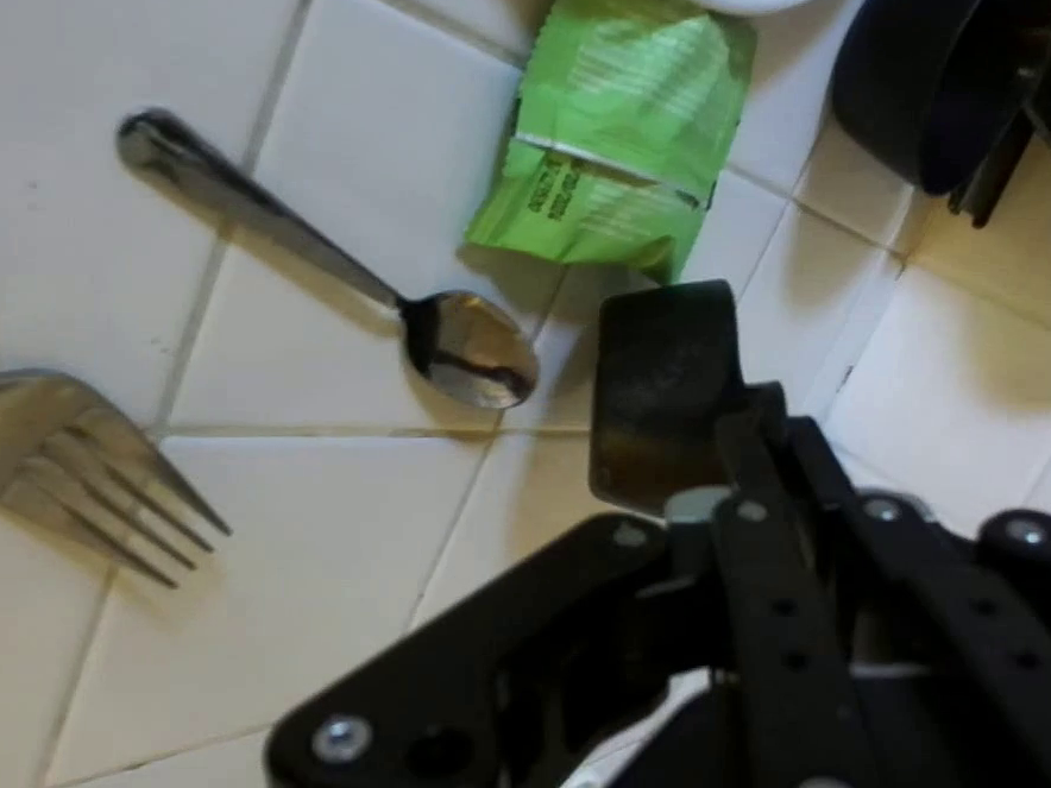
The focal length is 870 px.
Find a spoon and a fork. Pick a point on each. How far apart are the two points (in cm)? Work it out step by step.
Spoon: at (472, 358), depth: about 25.1 cm
Fork: at (39, 447), depth: about 18.1 cm
Difference across the image: about 8.1 cm
Depth difference = 25.1 - 18.1 = 7.0 cm
Total distance = sqrt(difference across the image^2 + depth difference^2) = sqrt(8.1^2 + 7.0^2) = 10.7 cm
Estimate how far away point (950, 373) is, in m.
0.46
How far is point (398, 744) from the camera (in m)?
0.08
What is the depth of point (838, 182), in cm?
38.5
